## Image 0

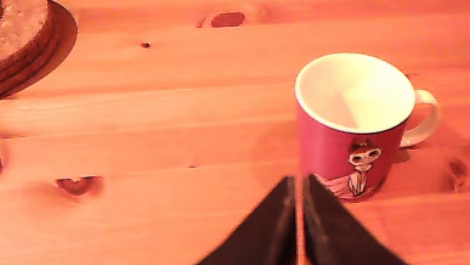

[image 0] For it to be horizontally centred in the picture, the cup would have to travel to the left.
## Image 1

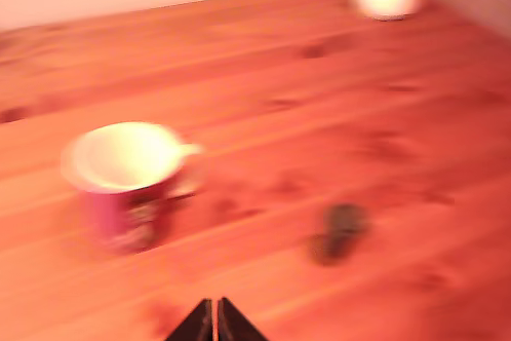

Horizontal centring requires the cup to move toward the right.
